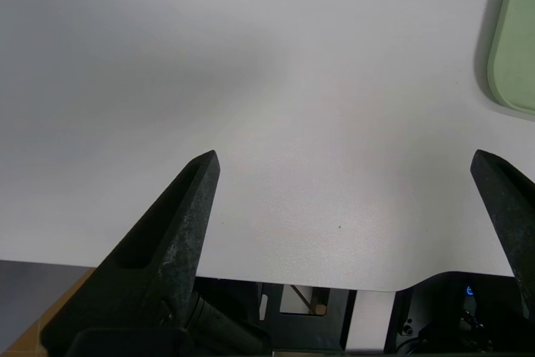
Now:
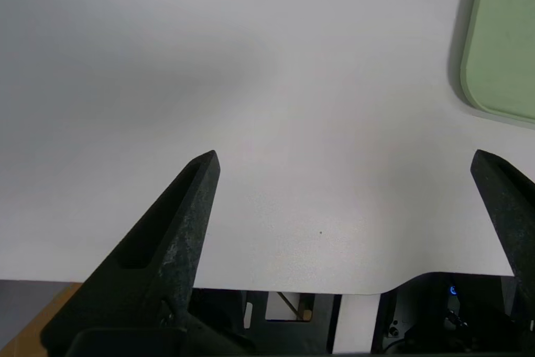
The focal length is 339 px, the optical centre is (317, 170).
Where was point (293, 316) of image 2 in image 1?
[306, 310]
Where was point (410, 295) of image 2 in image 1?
[425, 294]
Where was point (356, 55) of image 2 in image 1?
[381, 48]
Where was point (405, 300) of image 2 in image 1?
[421, 299]
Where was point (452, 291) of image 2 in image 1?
[469, 291]
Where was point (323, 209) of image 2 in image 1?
[342, 204]
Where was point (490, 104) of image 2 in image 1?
[518, 102]
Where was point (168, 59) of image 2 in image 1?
[193, 50]
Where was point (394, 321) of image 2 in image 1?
[409, 319]
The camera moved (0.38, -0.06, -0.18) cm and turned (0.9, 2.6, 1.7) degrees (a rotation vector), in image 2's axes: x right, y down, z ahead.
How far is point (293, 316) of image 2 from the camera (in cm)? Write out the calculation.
Match in image 1: (306, 310)
Lens distortion: small
Without the rotation = (306, 310) rotated by (-0.9, -2.6, -1.7) degrees = (295, 317)
Parallax in x = 295 - 293 = 2 px, too small to triangulate
Depth ≈ 40.5 cm
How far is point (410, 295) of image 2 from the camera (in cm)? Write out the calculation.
Match in image 1: (425, 294)
Lens distortion: small
Without the rotation = (425, 294) rotated by (-0.9, -2.6, -1.7) degrees = (413, 295)
Parallax in x = 413 - 410 = 3 px, too small to triangulate
Depth ≈ 44.7 cm
